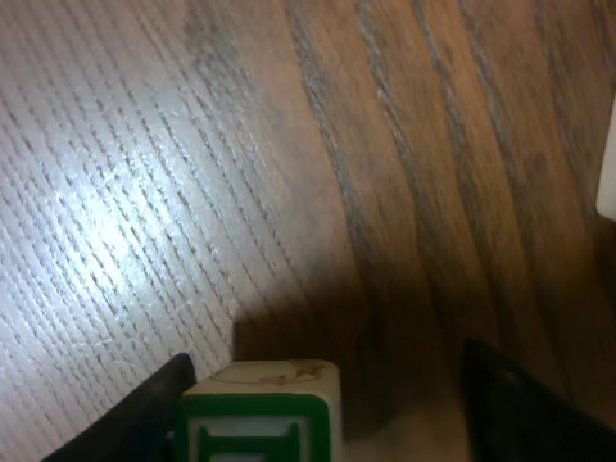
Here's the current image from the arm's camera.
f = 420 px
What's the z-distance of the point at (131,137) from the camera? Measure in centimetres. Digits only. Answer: 9.8
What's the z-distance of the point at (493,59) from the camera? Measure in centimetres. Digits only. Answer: 8.4
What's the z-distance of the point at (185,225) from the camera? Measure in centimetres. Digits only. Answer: 10.1
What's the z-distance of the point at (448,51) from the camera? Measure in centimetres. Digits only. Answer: 8.5
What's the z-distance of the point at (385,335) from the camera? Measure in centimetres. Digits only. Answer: 10.2
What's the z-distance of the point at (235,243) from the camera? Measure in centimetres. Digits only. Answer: 10.1
